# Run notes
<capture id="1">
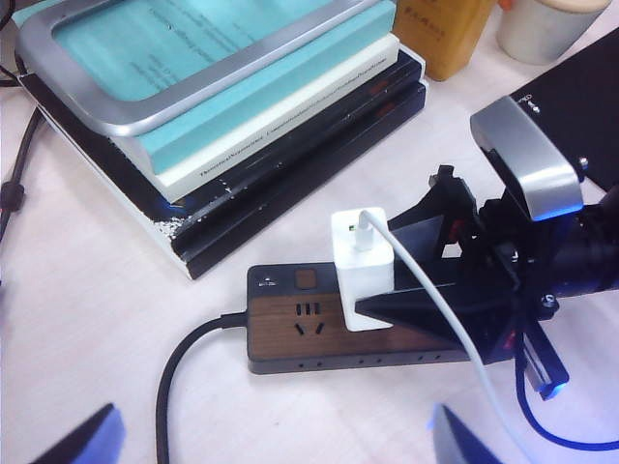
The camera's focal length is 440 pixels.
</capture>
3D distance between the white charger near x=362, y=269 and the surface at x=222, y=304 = 14 cm
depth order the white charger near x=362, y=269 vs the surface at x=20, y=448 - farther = the surface at x=20, y=448
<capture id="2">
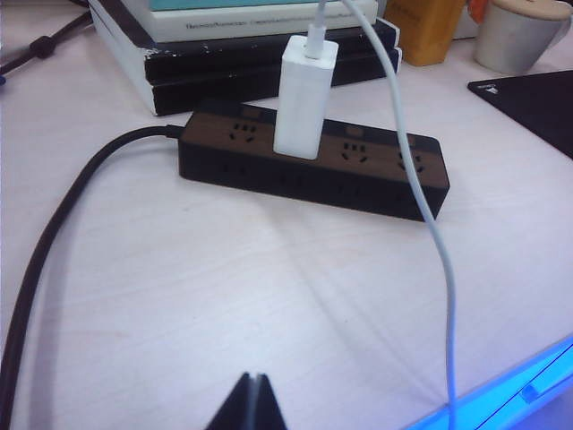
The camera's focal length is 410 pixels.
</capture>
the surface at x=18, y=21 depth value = 47 cm
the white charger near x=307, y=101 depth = 26 cm
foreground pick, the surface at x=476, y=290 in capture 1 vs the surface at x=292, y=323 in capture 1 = the surface at x=476, y=290 in capture 1
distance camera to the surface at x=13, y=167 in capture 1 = 38 cm
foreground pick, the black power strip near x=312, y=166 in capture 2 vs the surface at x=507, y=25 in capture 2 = the black power strip near x=312, y=166 in capture 2
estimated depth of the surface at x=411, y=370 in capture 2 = 22 cm
